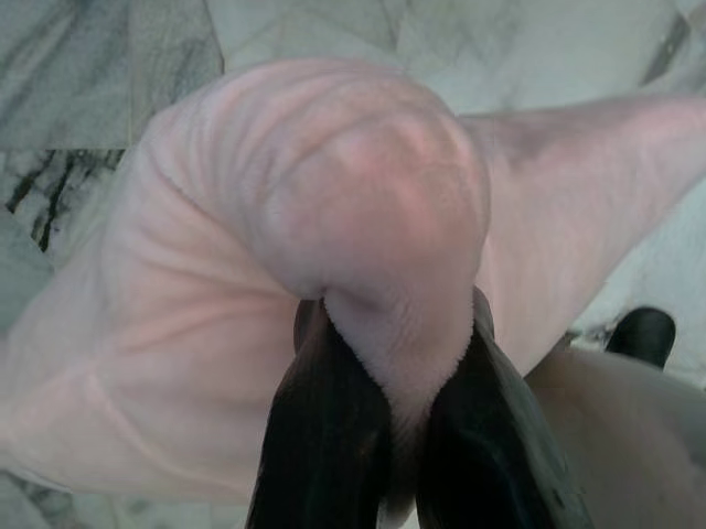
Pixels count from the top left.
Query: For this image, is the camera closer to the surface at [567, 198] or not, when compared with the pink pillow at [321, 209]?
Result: no
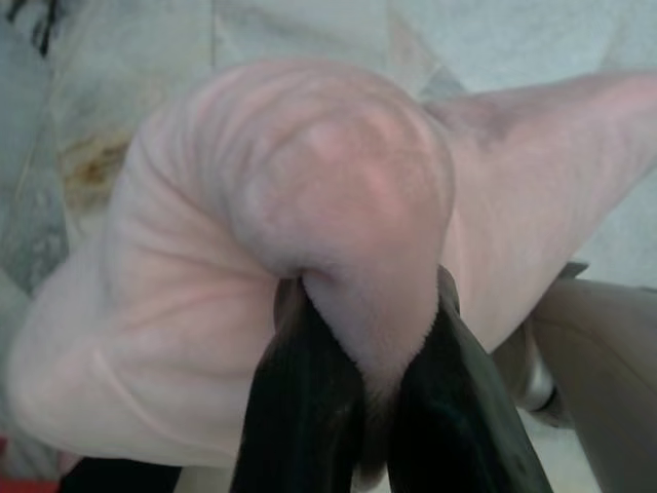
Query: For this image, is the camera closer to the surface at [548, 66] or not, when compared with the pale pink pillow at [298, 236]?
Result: no
